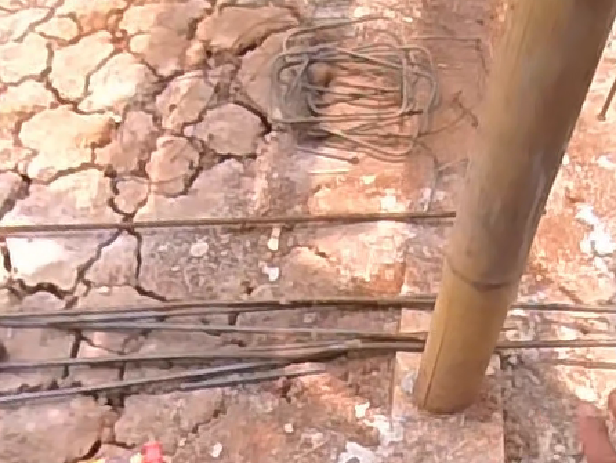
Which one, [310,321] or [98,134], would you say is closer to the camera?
[310,321]

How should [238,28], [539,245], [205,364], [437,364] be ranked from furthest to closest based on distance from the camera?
[238,28]
[539,245]
[205,364]
[437,364]

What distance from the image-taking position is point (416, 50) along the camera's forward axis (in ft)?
4.087

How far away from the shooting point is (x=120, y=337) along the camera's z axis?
0.968 m

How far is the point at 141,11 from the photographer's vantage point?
1.324 m

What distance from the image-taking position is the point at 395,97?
115.8cm

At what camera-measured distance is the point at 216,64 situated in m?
1.236

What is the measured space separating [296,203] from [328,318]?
0.642 ft

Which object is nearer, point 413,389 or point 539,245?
point 413,389

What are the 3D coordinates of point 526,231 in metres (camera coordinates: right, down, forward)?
(0.171, 0.000, 0.610)

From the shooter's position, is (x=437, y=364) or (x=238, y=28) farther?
(x=238, y=28)

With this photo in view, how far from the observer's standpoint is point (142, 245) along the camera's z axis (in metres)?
1.055

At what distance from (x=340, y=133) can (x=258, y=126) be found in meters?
0.126

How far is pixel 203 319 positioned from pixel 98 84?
47.9 cm

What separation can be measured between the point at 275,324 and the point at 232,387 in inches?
3.59

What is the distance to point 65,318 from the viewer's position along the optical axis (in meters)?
0.993

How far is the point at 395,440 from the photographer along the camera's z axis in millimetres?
803

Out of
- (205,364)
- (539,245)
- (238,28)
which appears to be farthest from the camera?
(238,28)

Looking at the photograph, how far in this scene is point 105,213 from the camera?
3.620 ft

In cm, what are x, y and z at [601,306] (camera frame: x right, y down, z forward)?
(37.6, 9.5, 98.6)

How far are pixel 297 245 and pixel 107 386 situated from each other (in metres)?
0.285

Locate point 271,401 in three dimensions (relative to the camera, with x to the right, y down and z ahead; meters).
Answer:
(-0.041, 0.190, 0.884)

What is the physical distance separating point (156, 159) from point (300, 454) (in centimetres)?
49.7
